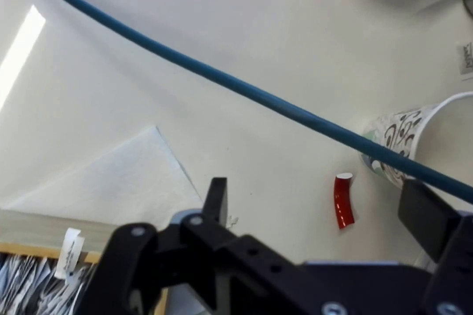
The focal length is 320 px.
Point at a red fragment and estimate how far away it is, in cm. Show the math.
Position in the image: (343, 202)
Endpoints: (342, 173), (344, 228)
Apparent span = √((344 − 342)² + (228 − 173)²) = 55 px
Physical span ≈ 5.5 cm
Depth = focal length × physical span ÷ apparent span = 320 × 5.5 ÷ 55 = 32.0 cm
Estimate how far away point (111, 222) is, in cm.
30.0
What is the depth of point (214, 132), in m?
0.302
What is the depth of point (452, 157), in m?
0.284
